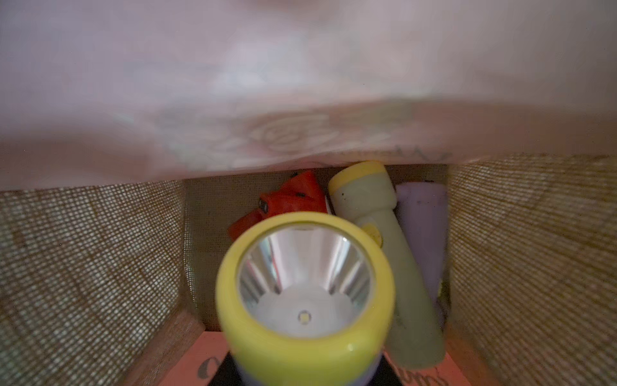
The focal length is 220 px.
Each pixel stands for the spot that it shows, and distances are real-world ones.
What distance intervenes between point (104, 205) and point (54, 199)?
2.1 cm

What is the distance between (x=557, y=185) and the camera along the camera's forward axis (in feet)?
0.307

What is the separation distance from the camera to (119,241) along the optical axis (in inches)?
4.76

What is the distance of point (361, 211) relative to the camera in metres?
0.146

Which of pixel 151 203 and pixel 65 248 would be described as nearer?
pixel 65 248

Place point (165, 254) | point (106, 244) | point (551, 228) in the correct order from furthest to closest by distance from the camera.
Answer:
point (165, 254)
point (106, 244)
point (551, 228)

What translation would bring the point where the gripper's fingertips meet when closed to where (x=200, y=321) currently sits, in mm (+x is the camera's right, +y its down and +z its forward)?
(-102, 63, 115)

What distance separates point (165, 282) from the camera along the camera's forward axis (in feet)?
0.461

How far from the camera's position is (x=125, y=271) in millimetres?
119

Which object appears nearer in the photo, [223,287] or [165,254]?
[223,287]

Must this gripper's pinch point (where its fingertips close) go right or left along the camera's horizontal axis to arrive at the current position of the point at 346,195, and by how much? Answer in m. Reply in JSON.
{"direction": "right", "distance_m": 0.029}

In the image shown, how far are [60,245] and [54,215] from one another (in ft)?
0.045

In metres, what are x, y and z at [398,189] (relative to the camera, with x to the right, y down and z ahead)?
(0.073, -0.005, 0.166)

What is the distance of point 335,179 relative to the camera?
0.153 meters

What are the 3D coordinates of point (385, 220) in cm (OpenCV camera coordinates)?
(5.5, 1.5, 14.6)

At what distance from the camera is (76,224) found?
0.346 ft

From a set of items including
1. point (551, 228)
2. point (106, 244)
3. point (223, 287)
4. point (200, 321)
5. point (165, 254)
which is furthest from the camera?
point (200, 321)

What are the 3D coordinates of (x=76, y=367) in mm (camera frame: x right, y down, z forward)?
(-94, 66, 88)

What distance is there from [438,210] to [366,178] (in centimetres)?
5.9

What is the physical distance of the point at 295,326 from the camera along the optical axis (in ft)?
0.231

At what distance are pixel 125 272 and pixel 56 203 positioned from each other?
4.4 cm

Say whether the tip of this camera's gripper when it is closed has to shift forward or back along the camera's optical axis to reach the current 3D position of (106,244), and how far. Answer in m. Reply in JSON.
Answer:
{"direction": "forward", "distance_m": 0.019}

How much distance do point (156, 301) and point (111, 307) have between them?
2.5cm

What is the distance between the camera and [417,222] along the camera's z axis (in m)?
0.158

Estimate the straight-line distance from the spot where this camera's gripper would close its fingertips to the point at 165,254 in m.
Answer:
0.109

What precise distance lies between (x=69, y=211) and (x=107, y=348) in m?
0.064

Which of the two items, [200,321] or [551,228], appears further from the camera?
[200,321]
